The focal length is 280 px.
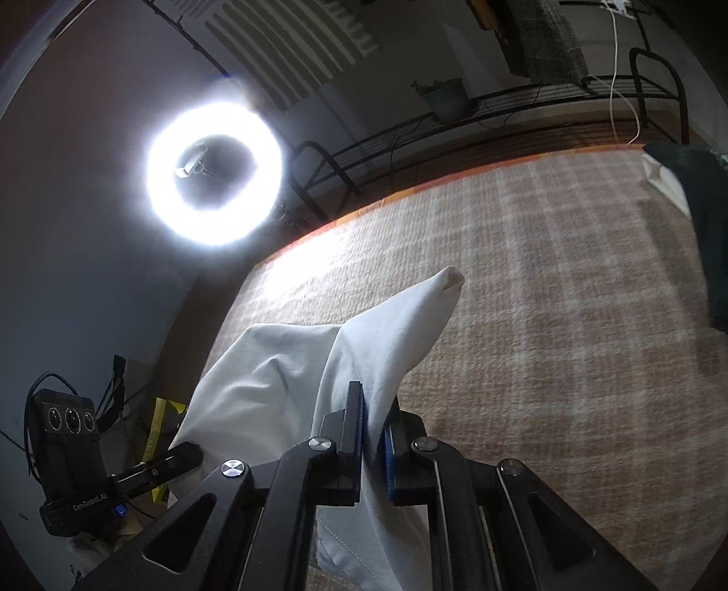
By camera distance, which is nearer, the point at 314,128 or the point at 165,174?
the point at 165,174

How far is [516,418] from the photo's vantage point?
0.545 feet

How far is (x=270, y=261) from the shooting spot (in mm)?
603

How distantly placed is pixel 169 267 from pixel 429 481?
2.964 m

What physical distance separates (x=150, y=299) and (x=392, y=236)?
2.671 m

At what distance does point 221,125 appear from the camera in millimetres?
364

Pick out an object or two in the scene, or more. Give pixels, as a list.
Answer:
- dark garment [701,218]

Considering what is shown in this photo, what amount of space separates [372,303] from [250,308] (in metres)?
0.314

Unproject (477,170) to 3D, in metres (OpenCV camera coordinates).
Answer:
(0.165, -0.211, 0.349)

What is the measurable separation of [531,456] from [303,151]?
4.326 feet

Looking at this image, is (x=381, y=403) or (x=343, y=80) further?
(x=343, y=80)

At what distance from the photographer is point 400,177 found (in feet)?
3.665

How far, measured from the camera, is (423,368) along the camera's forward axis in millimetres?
236

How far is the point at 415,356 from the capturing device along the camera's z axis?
0.112 meters

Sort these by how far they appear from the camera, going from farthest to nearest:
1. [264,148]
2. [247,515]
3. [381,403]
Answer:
[264,148] → [381,403] → [247,515]

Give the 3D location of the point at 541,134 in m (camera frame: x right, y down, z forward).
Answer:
(0.705, -0.720, 0.778)

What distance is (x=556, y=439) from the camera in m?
0.140

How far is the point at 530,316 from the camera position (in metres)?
0.199
